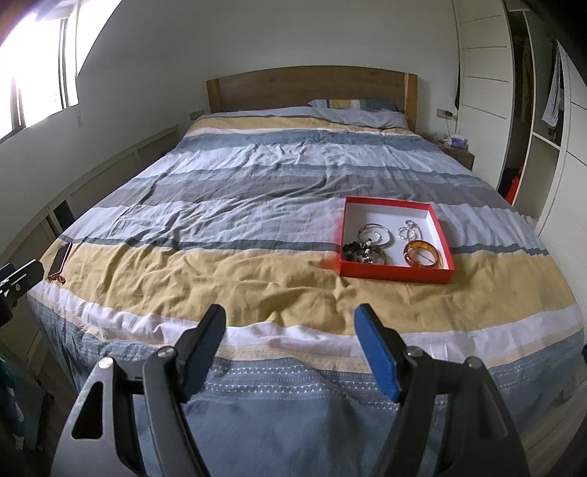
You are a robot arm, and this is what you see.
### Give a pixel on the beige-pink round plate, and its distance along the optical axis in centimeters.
This photo doesn't show any beige-pink round plate.

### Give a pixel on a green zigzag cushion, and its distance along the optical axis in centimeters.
I can't see the green zigzag cushion here.

